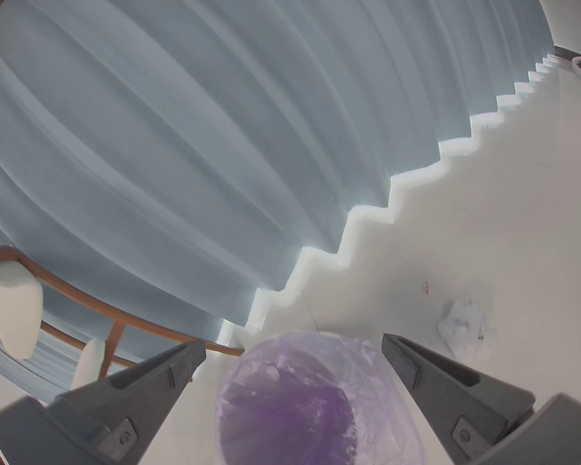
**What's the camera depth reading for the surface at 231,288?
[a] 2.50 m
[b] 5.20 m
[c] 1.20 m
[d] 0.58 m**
d

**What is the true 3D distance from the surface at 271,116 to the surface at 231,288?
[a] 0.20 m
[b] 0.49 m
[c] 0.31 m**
b

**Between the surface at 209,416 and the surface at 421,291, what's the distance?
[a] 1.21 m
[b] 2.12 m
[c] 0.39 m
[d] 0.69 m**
d

